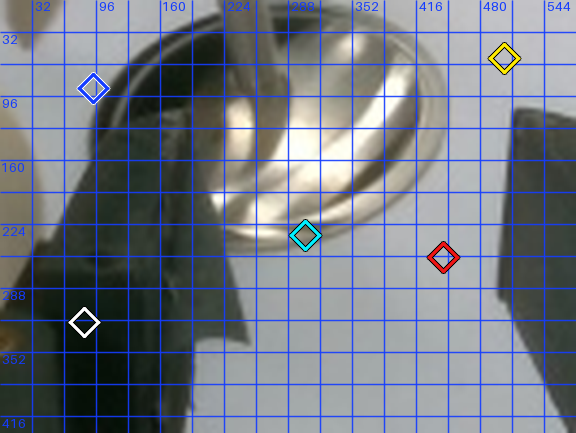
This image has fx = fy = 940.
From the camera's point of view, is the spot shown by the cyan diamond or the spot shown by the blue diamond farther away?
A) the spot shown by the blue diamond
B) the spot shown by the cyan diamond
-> A
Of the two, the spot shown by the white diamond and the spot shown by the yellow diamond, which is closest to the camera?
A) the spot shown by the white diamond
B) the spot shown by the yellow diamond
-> A
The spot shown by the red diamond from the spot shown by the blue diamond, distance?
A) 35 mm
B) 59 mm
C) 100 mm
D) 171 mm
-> D
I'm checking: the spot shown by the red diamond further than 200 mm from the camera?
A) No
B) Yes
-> B
